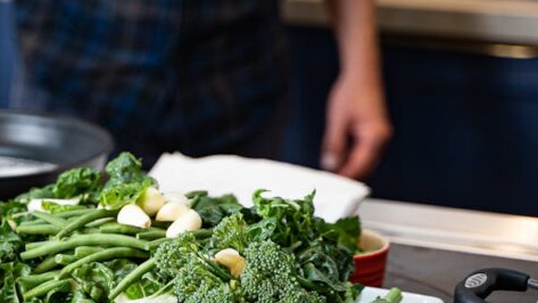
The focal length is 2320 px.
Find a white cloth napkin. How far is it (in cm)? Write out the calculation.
Location: (261, 177)
Endpoints: (154, 165), (365, 196)
Span in the image = sqrt((365 - 154)^2 + (196 - 165)^2) = 213 px
Real span ≈ 19.3 cm
Depth = focal length * real span / span in the image = 2320 * 19.3 / 213 = 210.2 cm
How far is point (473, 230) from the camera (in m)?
2.247
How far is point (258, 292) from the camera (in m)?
1.794
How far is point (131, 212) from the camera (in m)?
1.904
